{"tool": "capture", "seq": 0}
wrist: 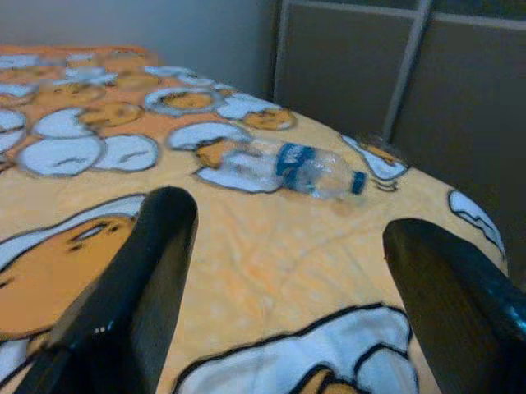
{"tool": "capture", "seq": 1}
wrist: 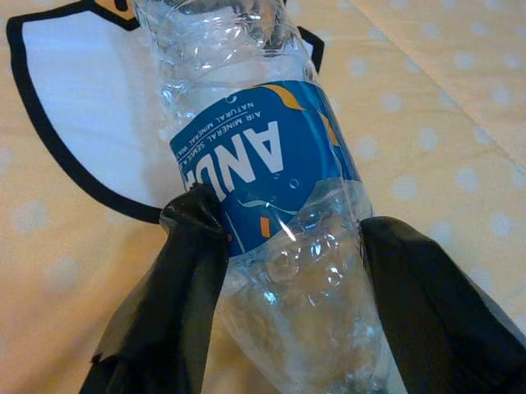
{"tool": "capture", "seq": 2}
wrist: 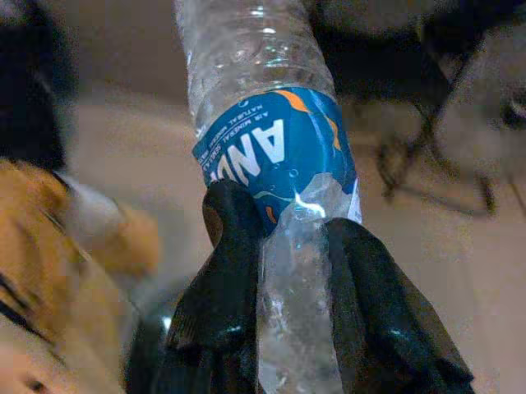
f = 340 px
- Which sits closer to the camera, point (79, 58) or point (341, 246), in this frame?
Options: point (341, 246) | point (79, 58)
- point (341, 246)
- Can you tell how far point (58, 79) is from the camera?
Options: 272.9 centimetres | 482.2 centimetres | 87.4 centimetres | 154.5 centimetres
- 87.4 centimetres
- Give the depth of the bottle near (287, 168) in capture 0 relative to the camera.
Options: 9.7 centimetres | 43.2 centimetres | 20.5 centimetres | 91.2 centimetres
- 43.2 centimetres
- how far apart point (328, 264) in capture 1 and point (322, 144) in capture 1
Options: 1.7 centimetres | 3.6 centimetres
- 3.6 centimetres
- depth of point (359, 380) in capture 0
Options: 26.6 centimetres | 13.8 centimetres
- 26.6 centimetres
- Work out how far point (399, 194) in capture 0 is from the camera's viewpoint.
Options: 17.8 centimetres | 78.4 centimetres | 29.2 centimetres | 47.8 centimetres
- 47.8 centimetres
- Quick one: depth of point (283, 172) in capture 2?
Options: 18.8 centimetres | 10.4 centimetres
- 10.4 centimetres
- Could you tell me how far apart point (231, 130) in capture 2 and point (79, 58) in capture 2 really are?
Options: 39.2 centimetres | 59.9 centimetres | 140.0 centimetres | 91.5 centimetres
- 91.5 centimetres
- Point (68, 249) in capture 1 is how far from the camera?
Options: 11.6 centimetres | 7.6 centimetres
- 11.6 centimetres
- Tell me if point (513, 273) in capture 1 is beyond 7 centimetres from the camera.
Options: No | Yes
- Yes
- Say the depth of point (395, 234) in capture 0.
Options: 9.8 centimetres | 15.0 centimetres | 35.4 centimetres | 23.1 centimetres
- 9.8 centimetres
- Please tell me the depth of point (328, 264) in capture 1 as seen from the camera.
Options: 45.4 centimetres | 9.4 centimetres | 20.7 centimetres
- 9.4 centimetres
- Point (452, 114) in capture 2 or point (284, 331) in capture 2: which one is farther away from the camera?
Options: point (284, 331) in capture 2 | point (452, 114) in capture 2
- point (452, 114) in capture 2
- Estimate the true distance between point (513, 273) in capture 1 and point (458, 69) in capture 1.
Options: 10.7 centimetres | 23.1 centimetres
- 10.7 centimetres
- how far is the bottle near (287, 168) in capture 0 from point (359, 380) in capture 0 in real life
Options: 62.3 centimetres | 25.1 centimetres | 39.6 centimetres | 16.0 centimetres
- 25.1 centimetres
